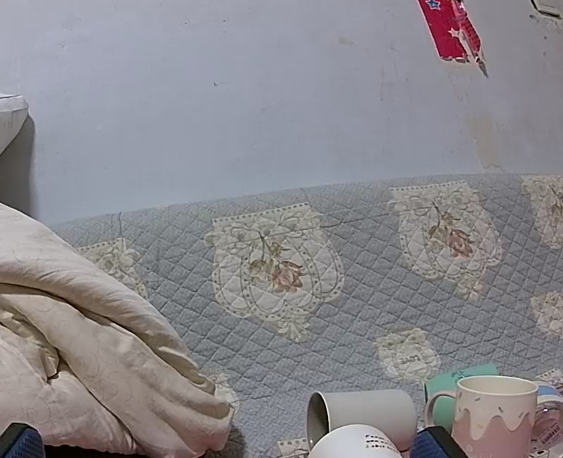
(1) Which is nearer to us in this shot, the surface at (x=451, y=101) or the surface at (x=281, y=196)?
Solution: the surface at (x=281, y=196)
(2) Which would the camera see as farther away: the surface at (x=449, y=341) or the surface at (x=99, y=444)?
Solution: the surface at (x=449, y=341)
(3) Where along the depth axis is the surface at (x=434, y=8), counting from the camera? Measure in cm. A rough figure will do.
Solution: 85cm
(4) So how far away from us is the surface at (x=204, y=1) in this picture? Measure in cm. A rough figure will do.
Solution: 79cm
